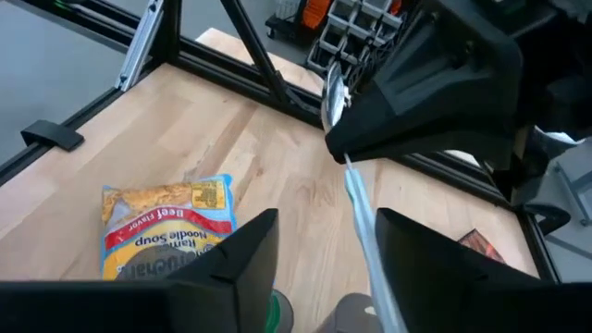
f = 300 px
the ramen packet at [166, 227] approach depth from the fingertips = 158 millimeters
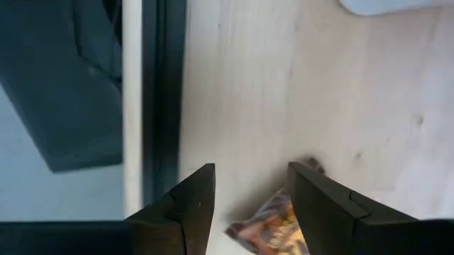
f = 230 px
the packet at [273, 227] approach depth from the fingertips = 22 millimeters
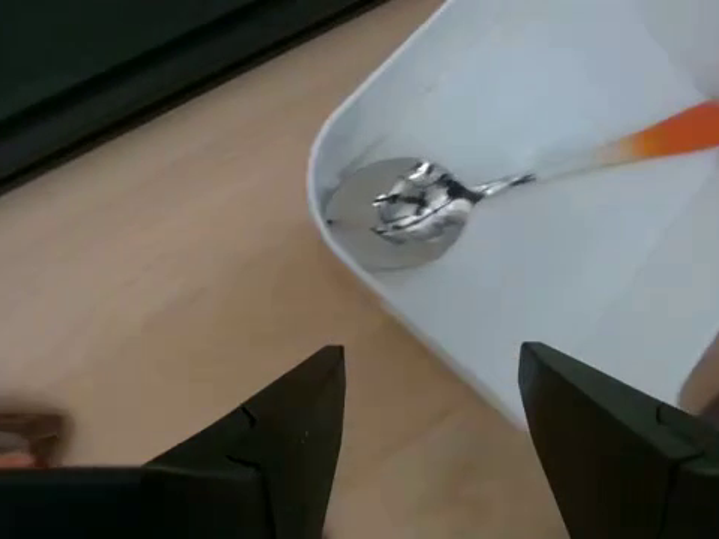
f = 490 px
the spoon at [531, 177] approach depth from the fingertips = 110 millimeters
